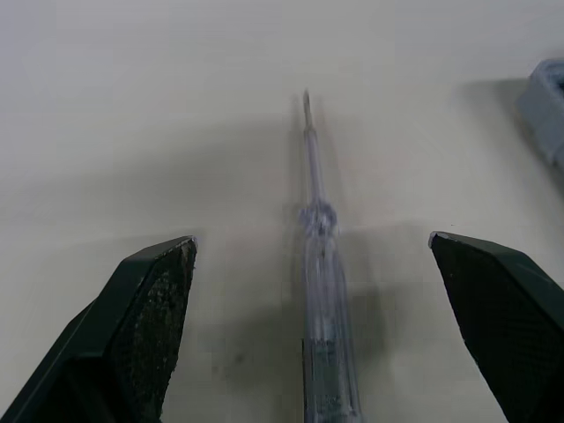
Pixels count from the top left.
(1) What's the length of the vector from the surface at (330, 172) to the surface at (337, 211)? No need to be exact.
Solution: They're about 2 cm apart.
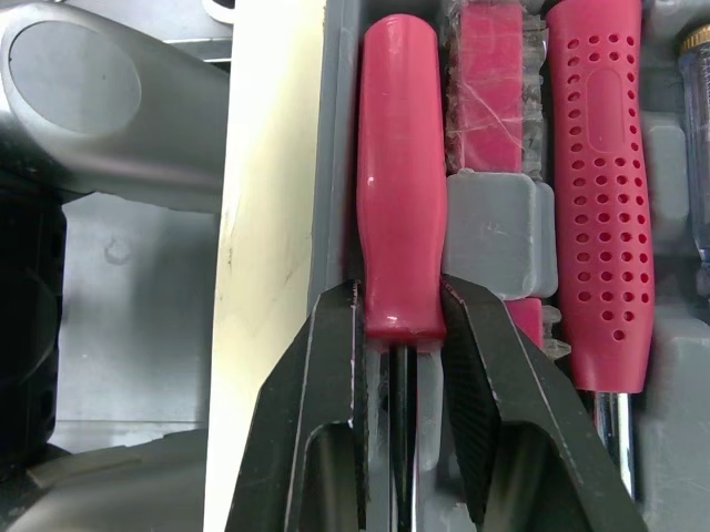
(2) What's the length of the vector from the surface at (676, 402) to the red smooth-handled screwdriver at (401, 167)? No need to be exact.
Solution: They're about 9 cm apart.
